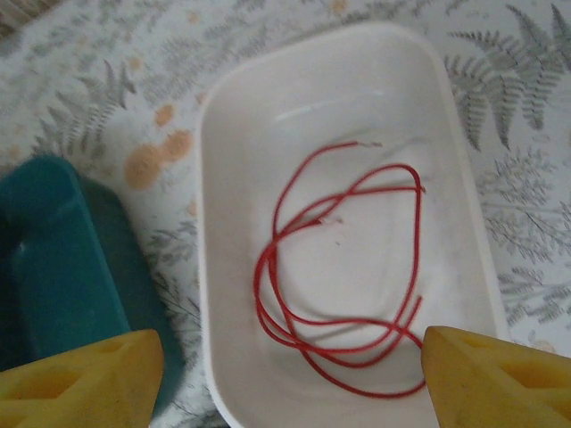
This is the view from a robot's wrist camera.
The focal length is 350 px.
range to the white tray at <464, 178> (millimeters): 178
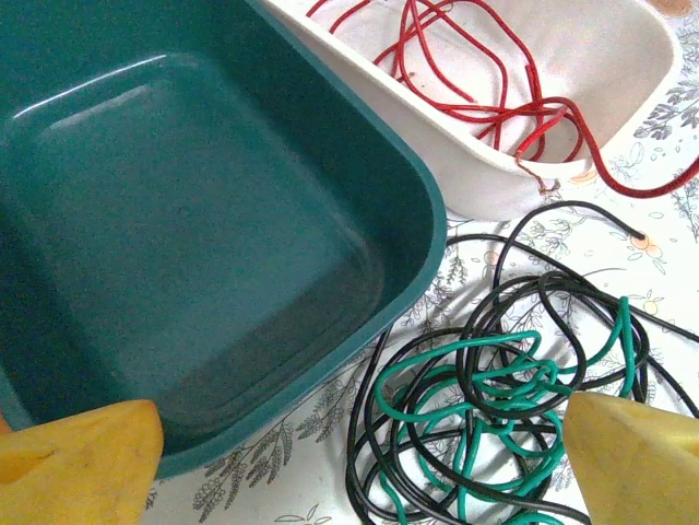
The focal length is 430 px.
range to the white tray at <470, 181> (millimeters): 198
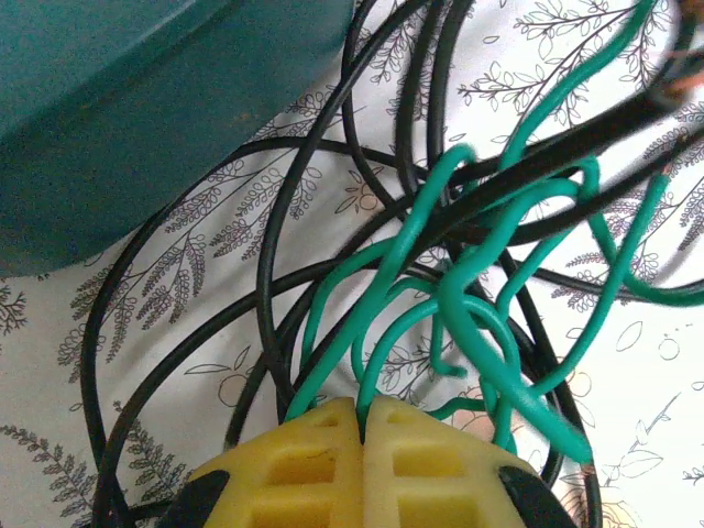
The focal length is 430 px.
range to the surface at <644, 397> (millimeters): 115
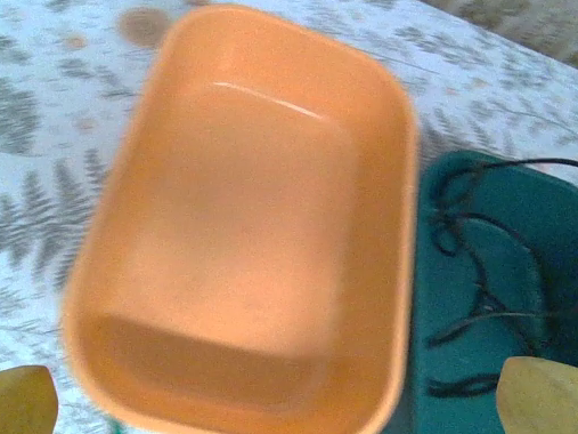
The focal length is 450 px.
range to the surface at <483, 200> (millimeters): 335
